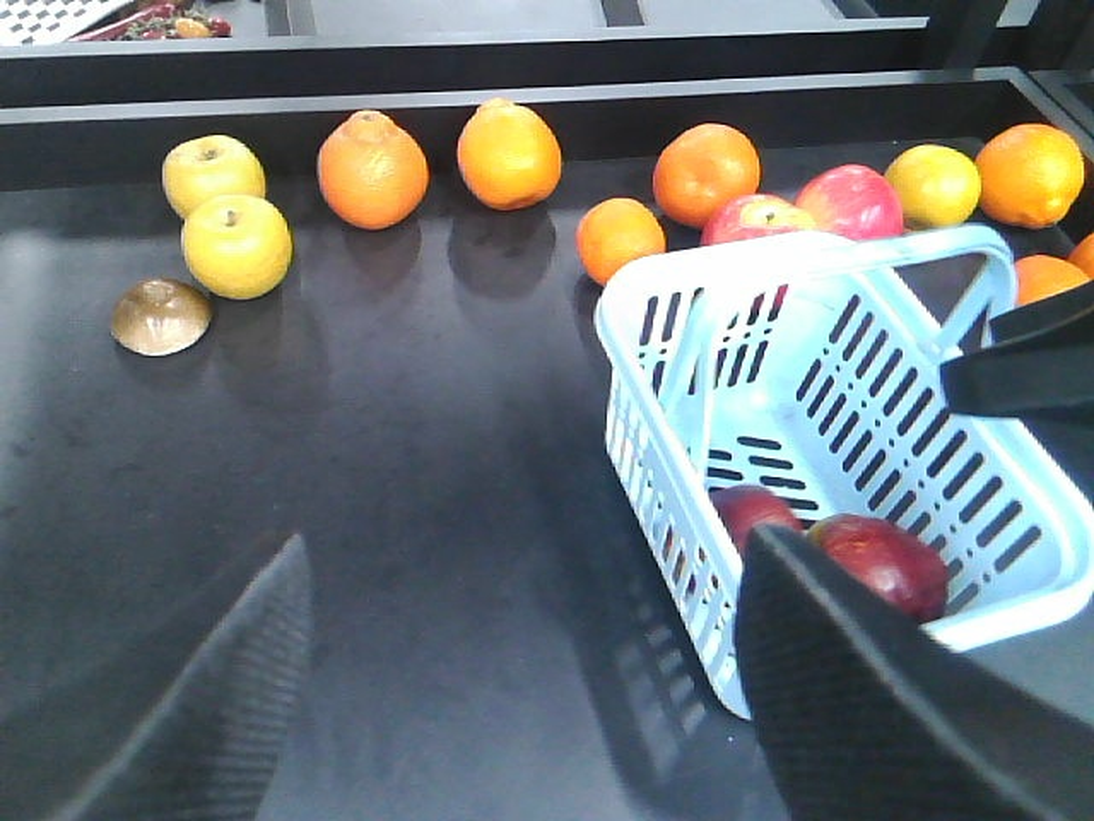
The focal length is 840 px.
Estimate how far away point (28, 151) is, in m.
0.721
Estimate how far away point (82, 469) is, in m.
0.565
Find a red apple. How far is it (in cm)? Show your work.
Position in the image: (852, 204)
Endpoints: (795, 201), (899, 201)
Apparent size = 899 - 795 = 104 px
Physical size: about 8.1 cm
Distance from the camera = focal length * physical size / apparent size = 840 * 8.1 / 104 = 65.4 cm
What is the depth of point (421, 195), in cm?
74.2
